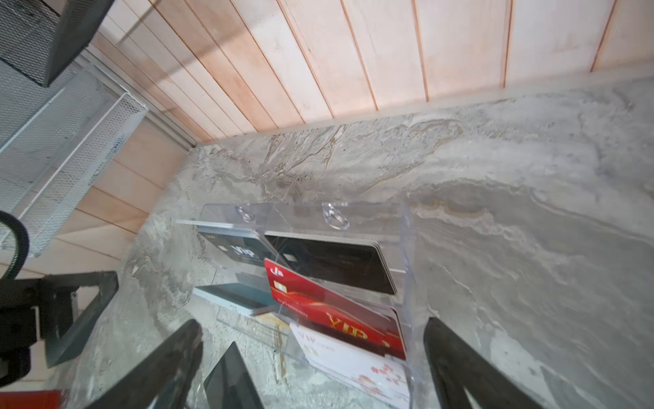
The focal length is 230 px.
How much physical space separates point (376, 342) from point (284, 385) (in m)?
0.123

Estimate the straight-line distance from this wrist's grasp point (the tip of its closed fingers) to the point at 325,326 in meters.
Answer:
0.069

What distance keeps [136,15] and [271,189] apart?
1.152 feet

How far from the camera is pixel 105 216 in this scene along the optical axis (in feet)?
1.836

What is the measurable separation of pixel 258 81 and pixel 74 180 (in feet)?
1.276

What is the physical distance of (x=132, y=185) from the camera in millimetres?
597

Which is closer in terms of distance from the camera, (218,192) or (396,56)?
(396,56)

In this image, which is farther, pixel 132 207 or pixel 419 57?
pixel 132 207

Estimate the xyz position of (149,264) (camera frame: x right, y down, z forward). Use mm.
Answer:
(-314, 116, 447)

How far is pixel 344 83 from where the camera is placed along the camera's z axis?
33.3 centimetres

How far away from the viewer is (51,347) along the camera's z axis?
0.175m

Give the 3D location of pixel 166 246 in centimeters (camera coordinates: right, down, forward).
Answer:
(-28.3, 8.3, 44.7)

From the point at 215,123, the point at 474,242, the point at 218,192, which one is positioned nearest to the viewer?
the point at 474,242

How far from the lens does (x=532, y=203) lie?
176 millimetres

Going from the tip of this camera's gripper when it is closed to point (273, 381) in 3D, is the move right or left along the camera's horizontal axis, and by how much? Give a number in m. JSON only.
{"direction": "left", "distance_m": 0.035}

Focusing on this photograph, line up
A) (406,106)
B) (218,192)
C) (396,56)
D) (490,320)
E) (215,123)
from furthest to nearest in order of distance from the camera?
(215,123), (218,192), (406,106), (396,56), (490,320)

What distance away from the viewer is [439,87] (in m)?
0.286

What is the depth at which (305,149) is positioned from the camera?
36.0 centimetres

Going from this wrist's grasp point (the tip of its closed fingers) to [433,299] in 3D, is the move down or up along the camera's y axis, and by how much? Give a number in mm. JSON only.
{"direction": "down", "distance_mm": 22}

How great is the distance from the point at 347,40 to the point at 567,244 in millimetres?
282

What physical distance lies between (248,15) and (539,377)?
0.431 m

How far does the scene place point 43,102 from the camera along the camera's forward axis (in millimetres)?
401

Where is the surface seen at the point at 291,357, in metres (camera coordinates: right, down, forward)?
(-0.018, 0.138, 0.216)

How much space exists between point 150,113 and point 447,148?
68.3cm

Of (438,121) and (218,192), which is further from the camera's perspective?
(218,192)

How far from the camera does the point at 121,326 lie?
396mm

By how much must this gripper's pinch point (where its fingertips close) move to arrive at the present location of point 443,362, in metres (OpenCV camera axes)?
(0.050, 0.005, -0.010)
